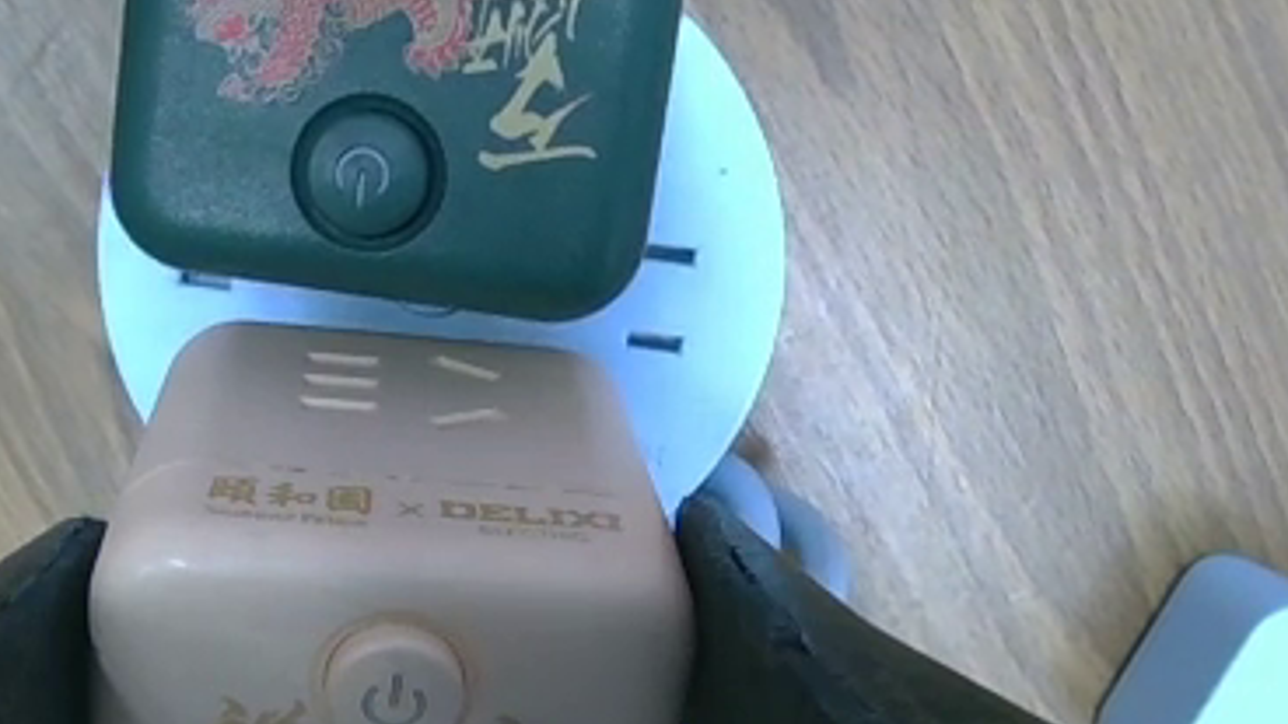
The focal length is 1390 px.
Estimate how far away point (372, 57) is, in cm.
13.7
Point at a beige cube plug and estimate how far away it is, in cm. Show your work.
Location: (393, 617)
Opposite edges: (99, 655), (679, 688)
Span in the image = sqrt((679 - 99)^2 + (688 - 655)^2) = 581 px
Real span: about 5.3 cm
Depth = focal length * real span / span in the image = 1390 * 5.3 / 581 = 12.7 cm
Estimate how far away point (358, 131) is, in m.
0.138
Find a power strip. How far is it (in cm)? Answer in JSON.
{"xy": [1265, 694], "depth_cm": 21.5}
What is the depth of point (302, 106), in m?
0.138
